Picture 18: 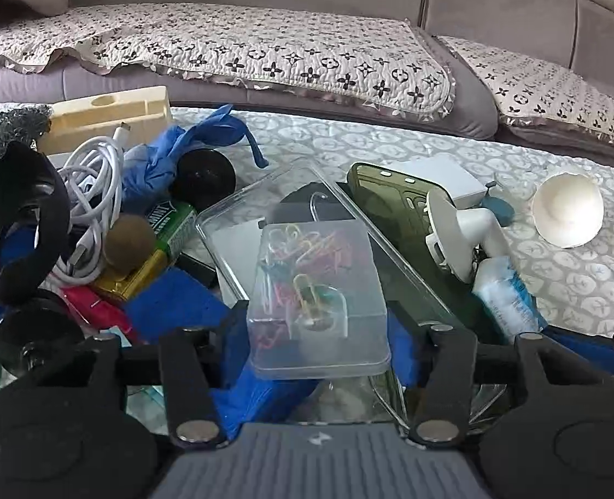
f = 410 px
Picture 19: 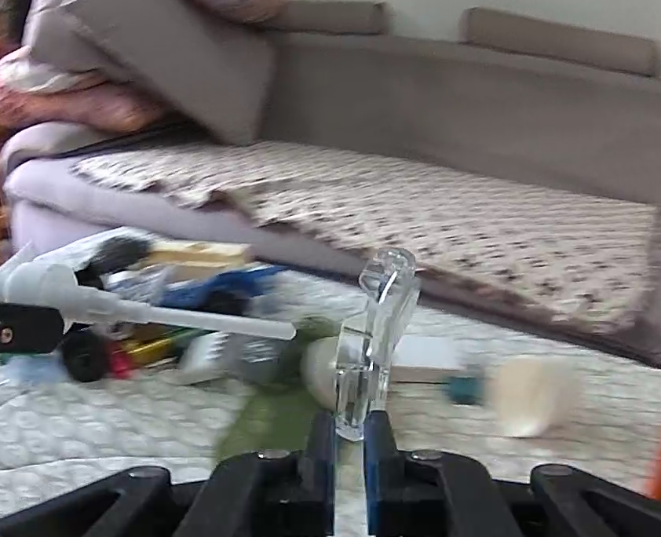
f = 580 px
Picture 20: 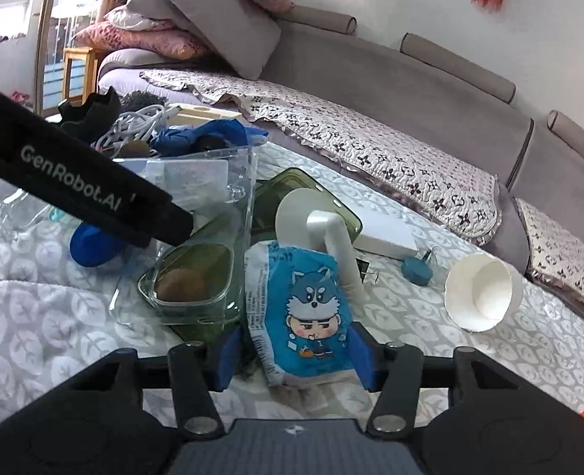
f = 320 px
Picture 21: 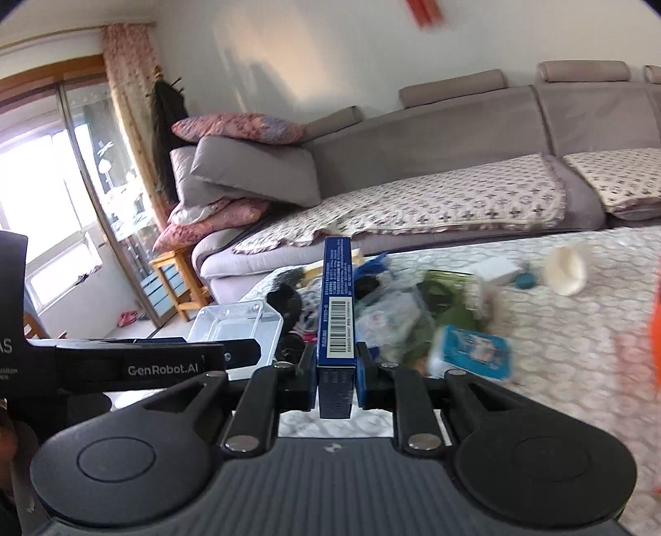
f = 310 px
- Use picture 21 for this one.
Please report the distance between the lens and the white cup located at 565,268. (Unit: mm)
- The white cup located at 565,268 lies at roughly 295 mm from the camera.
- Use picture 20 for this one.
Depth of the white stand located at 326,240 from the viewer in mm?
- Seen from the camera, the white stand located at 326,240 lies at a depth of 176 mm.
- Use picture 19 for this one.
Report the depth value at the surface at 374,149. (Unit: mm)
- Seen from the camera, the surface at 374,149 lies at a depth of 1566 mm.
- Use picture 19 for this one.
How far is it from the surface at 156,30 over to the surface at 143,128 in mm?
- The surface at 143,128 lies at a distance from the surface at 156,30 of about 254 mm.
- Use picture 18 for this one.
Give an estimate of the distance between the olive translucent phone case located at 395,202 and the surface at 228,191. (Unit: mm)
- The real-world distance between the olive translucent phone case located at 395,202 and the surface at 228,191 is approximately 91 mm.
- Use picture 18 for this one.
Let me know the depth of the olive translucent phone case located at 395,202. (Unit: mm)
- From where the picture was taken, the olive translucent phone case located at 395,202 is about 202 mm away.
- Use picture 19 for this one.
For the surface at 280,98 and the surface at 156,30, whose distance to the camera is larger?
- Between the surface at 280,98 and the surface at 156,30, the greater distance from the camera belongs to the surface at 280,98.
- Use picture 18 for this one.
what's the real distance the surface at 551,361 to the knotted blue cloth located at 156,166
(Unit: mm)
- The straight-line distance between the surface at 551,361 and the knotted blue cloth located at 156,166 is 191 mm.
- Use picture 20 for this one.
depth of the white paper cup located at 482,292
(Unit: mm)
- Seen from the camera, the white paper cup located at 482,292 lies at a depth of 194 mm.
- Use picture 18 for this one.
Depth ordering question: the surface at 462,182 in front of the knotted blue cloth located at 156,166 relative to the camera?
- no
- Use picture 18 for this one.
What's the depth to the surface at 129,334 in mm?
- The range from the camera to the surface at 129,334 is 152 mm.
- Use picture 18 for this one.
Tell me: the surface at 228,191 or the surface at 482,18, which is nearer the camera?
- Between the surface at 228,191 and the surface at 482,18, the one closer to the camera is the surface at 228,191.
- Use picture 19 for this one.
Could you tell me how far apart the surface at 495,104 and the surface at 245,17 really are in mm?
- Measured point to point, the surface at 495,104 and the surface at 245,17 are 686 mm apart.
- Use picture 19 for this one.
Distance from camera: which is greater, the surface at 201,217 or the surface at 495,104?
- When the surface at 201,217 and the surface at 495,104 are compared by camera distance, the farther is the surface at 495,104.
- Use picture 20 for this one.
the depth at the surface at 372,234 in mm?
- From where the picture was taken, the surface at 372,234 is about 244 mm away.
